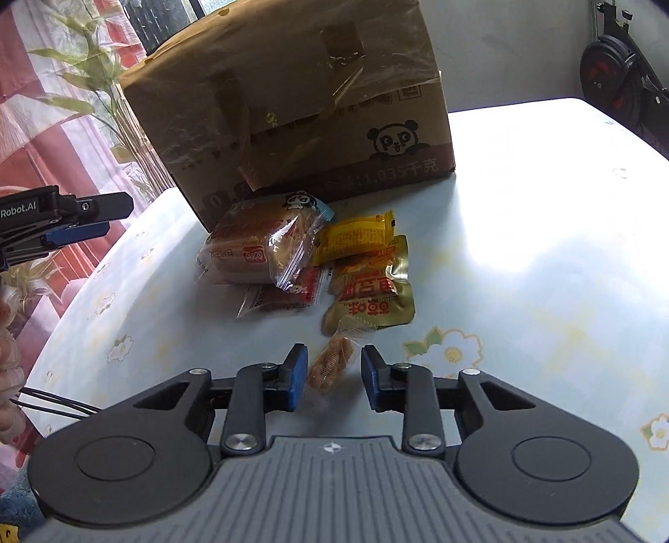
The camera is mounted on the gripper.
Query: Which has the larger distance to the camera, the gold pouch at pixel (372,293) or the box at pixel (293,105)?
Result: box
Query: How far is point (457,404) from where the picture was taken (millimetres)?
Result: 88
Query: which of the small twist snack at pixel (330,364) and the bread pack at pixel (261,247) does the camera see from farther away
Result: bread pack
Query: I'm trying to tell which is farther from the camera, the red-labelled packet at pixel (289,293) or point (167,139).
Result: point (167,139)
Query: From where the camera stands, is point (393,154) or point (481,229) closer?
Result: point (481,229)
Query: What's the camera depth reading for the yellow packet at pixel (360,236) (millimetres)?
Result: 237
Query: What is the distance between the camera and point (110,170) (millimetres)?
Result: 561
